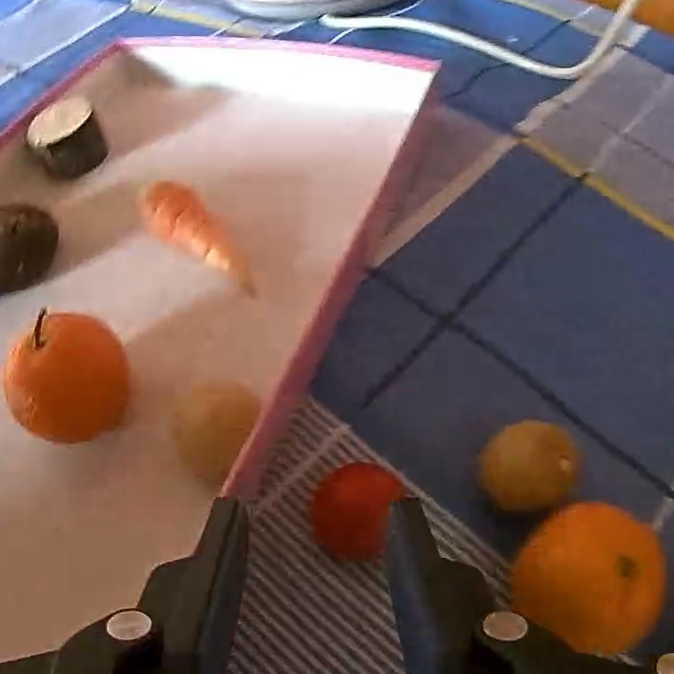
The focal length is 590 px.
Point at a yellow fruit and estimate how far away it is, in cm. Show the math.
Position in the image: (213, 431)
Opposite edges: (188, 470), (234, 383)
Apparent span = √((234 − 188)² + (470 − 383)²) = 98 px
Actual span ≈ 2.6 cm
Depth = focal length × actual span / apparent span = 590 × 2.6 / 98 = 15.7 cm
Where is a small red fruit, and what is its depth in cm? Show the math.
Position in the image: (355, 506)
Opposite edges: (333, 559), (370, 461)
Apparent span = √((370 − 333)² + (559 − 461)²) = 105 px
Actual span ≈ 2.8 cm
Depth = focal length × actual span / apparent span = 590 × 2.8 / 105 = 15.7 cm
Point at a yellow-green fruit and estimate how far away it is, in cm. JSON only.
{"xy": [528, 465], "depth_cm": 14.4}
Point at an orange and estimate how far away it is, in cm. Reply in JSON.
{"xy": [67, 375], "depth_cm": 14.9}
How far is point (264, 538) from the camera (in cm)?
15.6
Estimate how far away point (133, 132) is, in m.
0.270
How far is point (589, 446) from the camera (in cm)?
16.6
